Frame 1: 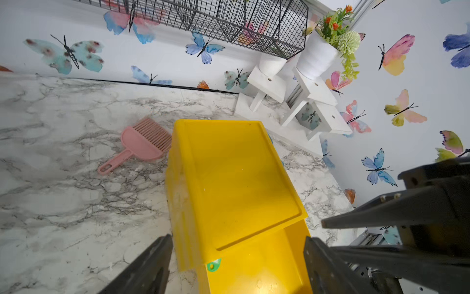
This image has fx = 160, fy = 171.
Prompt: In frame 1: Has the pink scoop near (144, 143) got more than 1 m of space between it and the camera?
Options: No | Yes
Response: No

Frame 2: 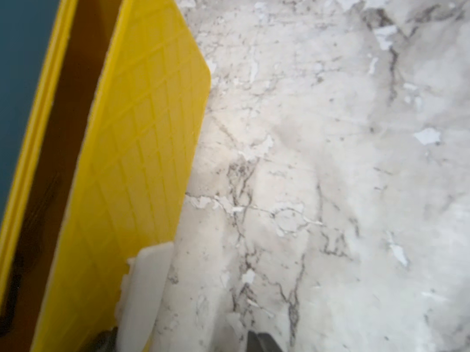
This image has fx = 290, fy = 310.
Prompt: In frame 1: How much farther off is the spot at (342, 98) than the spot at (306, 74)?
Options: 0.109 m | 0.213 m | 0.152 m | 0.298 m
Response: 0.152 m

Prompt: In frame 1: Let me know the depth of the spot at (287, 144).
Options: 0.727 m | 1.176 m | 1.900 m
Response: 0.727 m

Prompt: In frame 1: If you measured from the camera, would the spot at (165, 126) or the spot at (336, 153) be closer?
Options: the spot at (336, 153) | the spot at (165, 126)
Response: the spot at (165, 126)

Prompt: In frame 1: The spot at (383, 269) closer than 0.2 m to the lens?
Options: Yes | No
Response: Yes

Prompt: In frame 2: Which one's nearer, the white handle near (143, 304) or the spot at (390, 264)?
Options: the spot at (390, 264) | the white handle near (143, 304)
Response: the white handle near (143, 304)

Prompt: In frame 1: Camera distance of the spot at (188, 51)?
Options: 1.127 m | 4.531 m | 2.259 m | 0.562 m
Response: 0.562 m

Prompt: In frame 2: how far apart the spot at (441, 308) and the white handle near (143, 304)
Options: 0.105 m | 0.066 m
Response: 0.105 m

